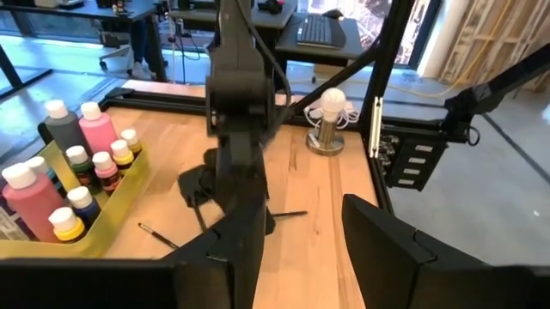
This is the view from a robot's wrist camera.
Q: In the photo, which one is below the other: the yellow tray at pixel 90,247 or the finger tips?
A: the yellow tray at pixel 90,247
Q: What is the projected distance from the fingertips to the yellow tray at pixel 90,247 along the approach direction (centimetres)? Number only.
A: 24.3
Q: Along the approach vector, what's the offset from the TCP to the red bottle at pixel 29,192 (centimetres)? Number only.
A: 22.7
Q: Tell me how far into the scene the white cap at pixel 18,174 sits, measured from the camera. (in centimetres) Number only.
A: 35.5
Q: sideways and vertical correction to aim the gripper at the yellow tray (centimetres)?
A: left: 29.0, down: 21.2
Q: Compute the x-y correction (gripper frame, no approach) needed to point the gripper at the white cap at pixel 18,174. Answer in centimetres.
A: left: 34.5, down: 8.7
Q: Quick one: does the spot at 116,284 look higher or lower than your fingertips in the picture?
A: lower
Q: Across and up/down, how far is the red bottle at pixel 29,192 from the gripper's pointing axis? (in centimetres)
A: left: 33.8, down: 11.2
